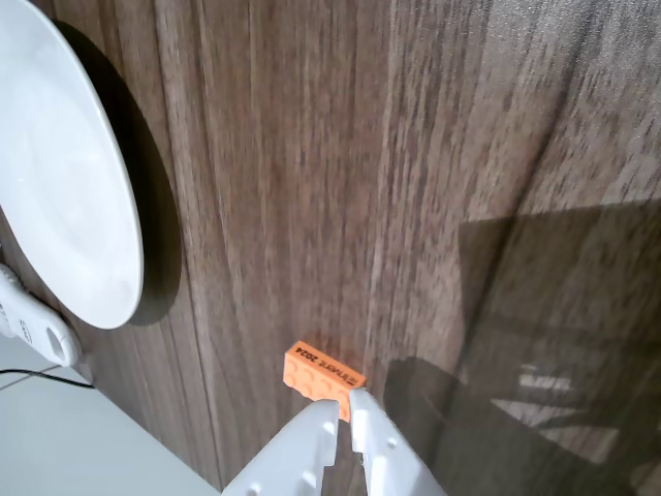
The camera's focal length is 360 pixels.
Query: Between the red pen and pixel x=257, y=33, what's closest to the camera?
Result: Not in this picture.
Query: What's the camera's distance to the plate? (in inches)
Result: 9.9 inches.
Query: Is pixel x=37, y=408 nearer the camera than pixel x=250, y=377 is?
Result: No.
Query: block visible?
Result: Yes.
